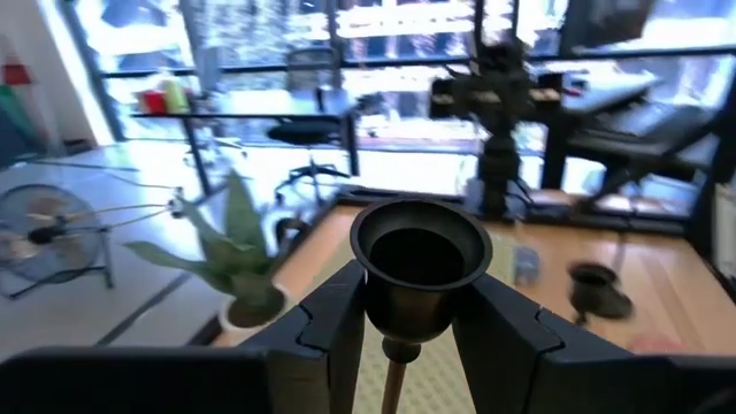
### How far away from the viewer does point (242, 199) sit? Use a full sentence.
Relative to the camera, point (242, 199) sits at a depth of 48.3 cm.

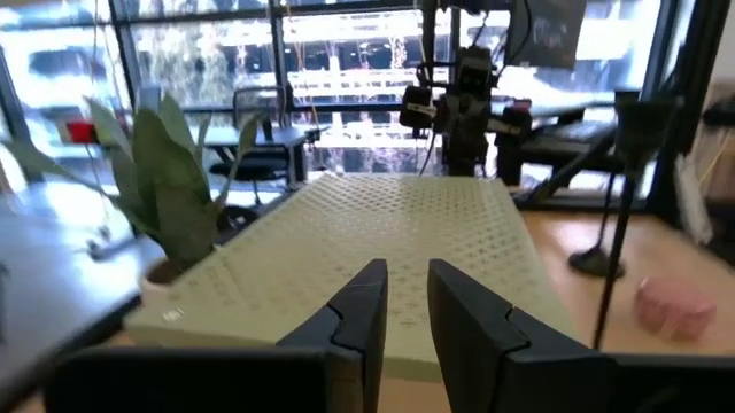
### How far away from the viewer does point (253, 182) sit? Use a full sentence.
Relative to the camera, point (253, 182) sits at a depth of 294.6 cm.

